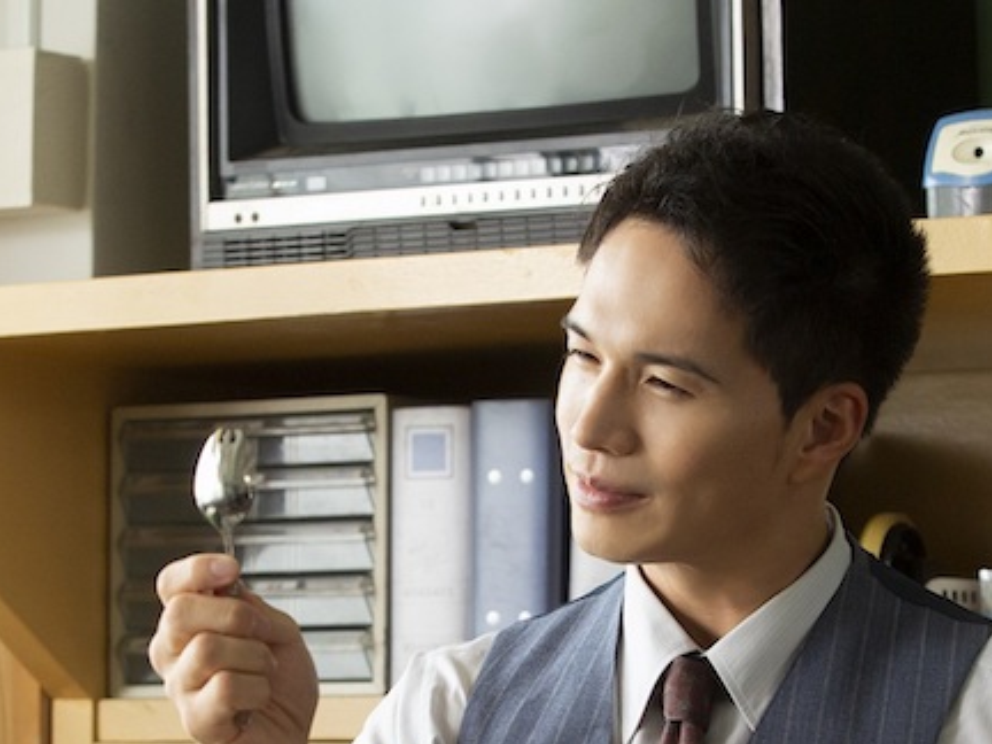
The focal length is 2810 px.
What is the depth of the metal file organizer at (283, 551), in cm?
261.7
